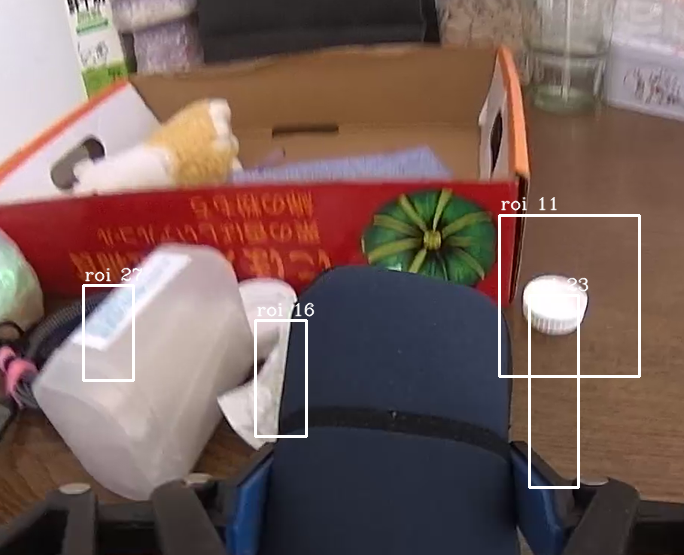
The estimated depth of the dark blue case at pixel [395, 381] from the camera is 120 mm.
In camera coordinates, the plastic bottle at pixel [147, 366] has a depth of 174 mm.
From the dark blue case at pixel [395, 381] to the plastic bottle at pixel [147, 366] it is 93 mm.
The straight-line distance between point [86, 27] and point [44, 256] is 503 mm.
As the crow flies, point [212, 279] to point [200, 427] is 57 mm.
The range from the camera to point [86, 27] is 640 mm.
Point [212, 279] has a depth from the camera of 203 mm.
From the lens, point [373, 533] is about 102 mm away.
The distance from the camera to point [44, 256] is 296 mm.
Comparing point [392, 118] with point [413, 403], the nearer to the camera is point [413, 403].
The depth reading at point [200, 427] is 204 mm.
